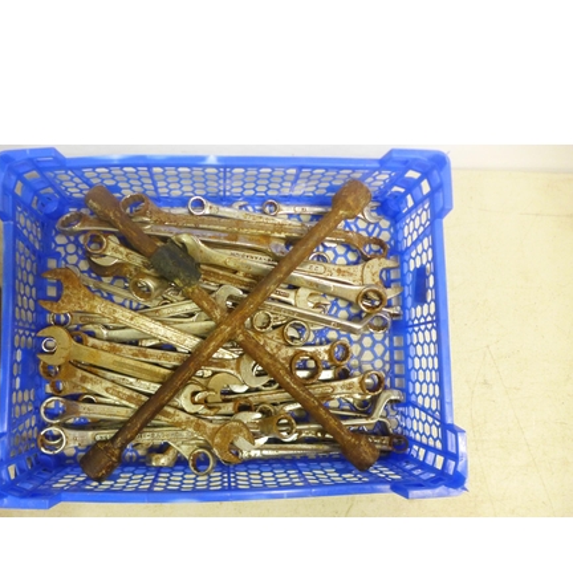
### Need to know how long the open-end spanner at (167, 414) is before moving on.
It's about 191 mm long.

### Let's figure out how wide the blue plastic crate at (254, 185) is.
About 407 mm.

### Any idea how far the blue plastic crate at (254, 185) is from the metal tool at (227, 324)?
Estimated: 149 mm.

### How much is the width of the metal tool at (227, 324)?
Maybe 347 mm.

